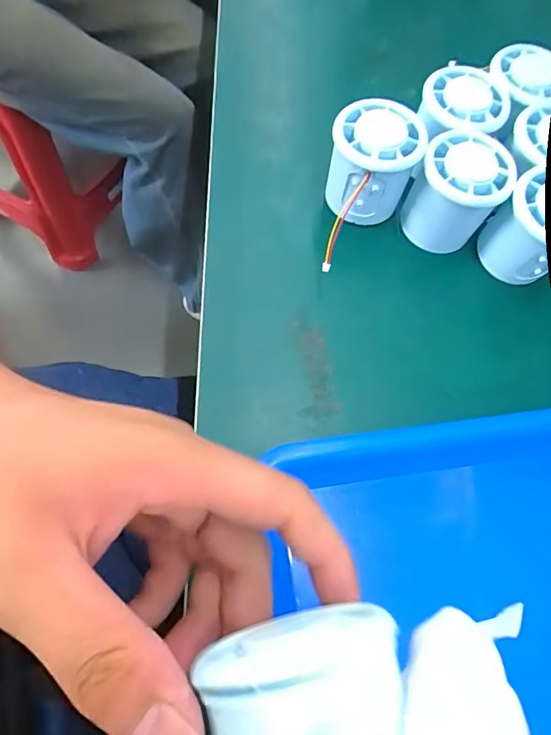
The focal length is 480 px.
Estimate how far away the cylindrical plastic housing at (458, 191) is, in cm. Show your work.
Edges: (483, 133), (431, 253)
True size ≈ 8.6 cm
Size in pixels = sqrt((483 - 431)^2 + (253 - 133)^2) = 131 px
Distance = focal length * true size / size in pixels = 480 * 8.6 / 131 = 31.5 cm
